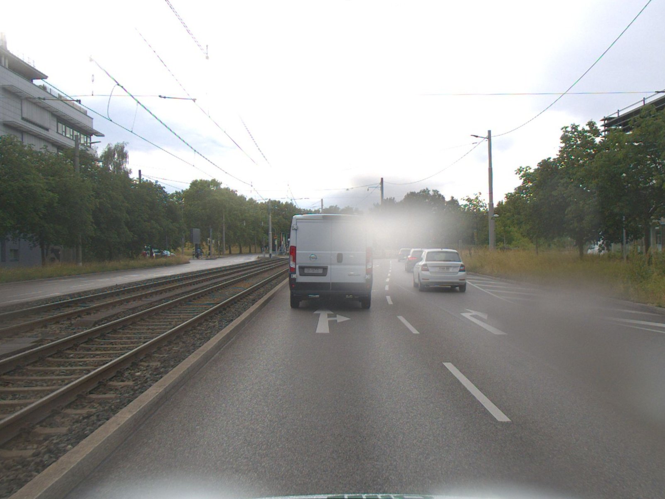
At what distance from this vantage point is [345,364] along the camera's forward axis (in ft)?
28.8

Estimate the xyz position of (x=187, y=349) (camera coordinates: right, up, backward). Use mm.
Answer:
(-2027, -1330, -9434)

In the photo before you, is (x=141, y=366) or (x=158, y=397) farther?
(x=141, y=366)

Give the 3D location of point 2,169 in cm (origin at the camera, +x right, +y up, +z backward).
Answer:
(-2225, 510, -4566)

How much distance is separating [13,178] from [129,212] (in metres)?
26.5

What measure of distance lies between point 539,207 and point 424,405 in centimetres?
3113

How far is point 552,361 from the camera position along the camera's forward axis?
912cm

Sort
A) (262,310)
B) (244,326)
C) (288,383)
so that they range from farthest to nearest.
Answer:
(262,310), (244,326), (288,383)

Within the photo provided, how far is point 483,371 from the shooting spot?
8268 millimetres

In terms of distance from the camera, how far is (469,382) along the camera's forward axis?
7675 mm

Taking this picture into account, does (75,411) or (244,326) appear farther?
(244,326)

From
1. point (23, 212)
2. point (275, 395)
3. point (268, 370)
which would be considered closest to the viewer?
point (275, 395)

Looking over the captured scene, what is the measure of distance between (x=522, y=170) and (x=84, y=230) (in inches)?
1362

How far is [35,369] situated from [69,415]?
2905 millimetres

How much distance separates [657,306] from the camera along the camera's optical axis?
1661cm

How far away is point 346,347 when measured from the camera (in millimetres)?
10134

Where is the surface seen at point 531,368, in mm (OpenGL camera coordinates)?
(2550, -1448, -8566)

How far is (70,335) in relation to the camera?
479 inches

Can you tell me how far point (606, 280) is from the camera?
2132cm

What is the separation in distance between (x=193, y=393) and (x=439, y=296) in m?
14.3

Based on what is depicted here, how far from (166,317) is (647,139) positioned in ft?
59.1

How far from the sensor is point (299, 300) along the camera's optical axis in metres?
15.5

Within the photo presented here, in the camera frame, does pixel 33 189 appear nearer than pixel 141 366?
No
